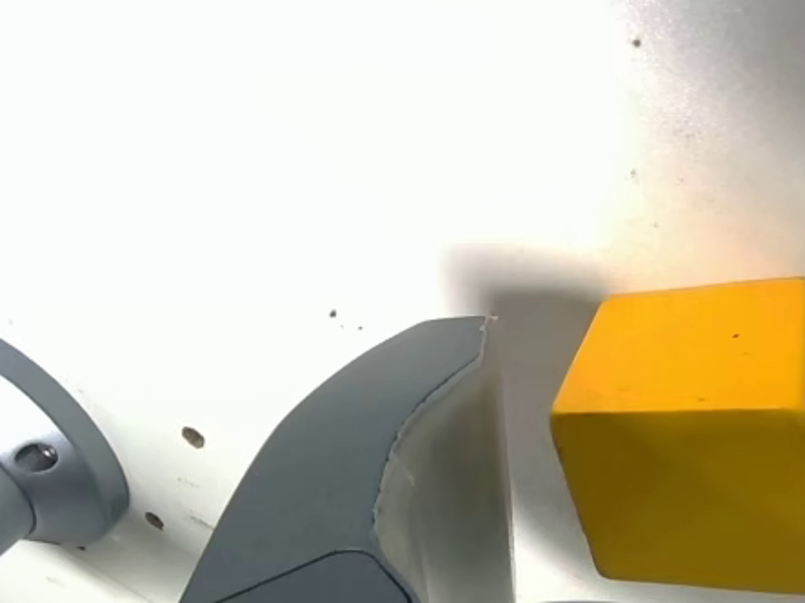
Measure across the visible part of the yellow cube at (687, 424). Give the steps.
Real size ≈ 5.4 cm
Opposite edges: (680, 291), (696, 583)
Size in pixels = √((696 − 680)² + (583 − 291)²) = 292 px
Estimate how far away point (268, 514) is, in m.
0.081
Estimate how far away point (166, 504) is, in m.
0.268
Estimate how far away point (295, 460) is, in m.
0.088
